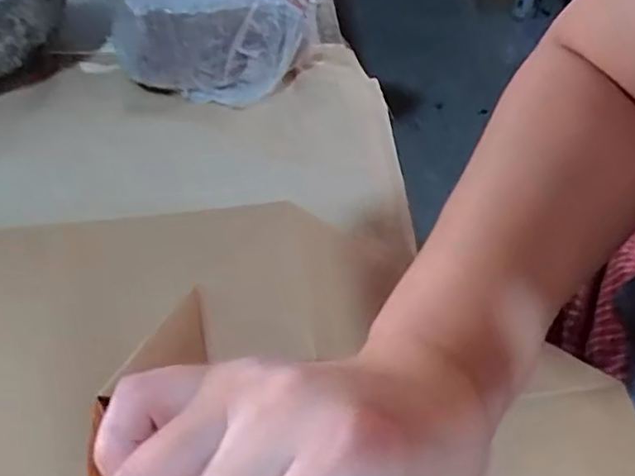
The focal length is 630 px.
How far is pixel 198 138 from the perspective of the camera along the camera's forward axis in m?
0.380

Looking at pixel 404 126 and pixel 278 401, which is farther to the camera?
pixel 404 126

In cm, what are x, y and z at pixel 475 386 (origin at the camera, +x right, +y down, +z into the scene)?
(5.2, 4.9, 20.6)

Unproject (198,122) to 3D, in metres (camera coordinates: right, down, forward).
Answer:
(-0.075, -0.072, 0.392)

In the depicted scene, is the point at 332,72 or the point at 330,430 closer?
the point at 330,430

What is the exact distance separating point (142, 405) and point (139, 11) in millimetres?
284

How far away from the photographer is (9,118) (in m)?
0.393

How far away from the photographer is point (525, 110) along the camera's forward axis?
0.290 meters

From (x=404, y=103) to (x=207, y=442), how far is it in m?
1.375

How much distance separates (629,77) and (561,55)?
37mm

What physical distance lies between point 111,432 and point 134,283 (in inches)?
6.39

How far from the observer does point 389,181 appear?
0.362 meters

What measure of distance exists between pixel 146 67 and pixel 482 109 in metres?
1.239

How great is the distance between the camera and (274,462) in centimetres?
15.1

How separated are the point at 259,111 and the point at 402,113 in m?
1.073

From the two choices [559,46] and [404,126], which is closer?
[559,46]

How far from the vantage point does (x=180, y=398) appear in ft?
0.590

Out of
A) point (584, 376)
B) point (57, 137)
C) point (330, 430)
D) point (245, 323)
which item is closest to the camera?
point (330, 430)

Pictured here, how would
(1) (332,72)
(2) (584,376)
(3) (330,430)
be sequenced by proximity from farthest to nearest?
(1) (332,72), (2) (584,376), (3) (330,430)

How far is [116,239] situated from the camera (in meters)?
0.335

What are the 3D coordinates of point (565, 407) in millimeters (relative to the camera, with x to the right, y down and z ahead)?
(108, 74, 274)

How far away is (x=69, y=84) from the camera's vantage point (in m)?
0.419

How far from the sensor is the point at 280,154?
0.375 metres
